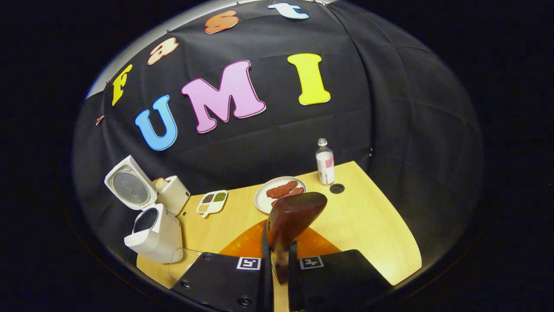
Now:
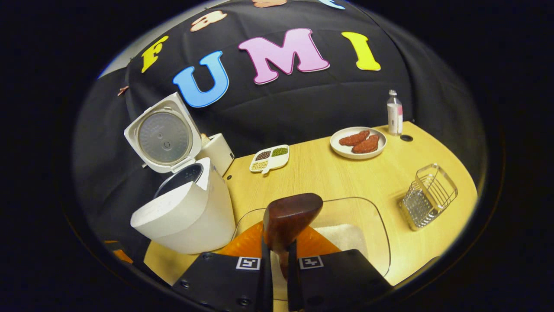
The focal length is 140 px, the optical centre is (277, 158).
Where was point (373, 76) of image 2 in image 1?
[319, 109]
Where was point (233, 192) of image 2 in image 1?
[185, 227]
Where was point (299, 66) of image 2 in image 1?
[235, 112]
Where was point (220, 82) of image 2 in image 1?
[170, 129]
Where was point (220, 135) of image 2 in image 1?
[175, 177]
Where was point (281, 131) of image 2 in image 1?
[226, 174]
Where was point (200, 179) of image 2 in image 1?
[155, 224]
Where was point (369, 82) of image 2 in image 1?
[313, 119]
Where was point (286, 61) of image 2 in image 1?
[223, 107]
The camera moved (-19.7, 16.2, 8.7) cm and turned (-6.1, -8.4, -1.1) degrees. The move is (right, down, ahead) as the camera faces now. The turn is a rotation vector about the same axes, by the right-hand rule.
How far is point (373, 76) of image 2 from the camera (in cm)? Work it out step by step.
Same point in image 1: (319, 109)
Lens distortion: too large to triangulate
Estimated depth ≈ 45.2 cm
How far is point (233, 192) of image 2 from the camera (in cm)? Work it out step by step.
Same point in image 1: (185, 227)
Lens distortion: too large to triangulate
Estimated depth ≈ 43.8 cm
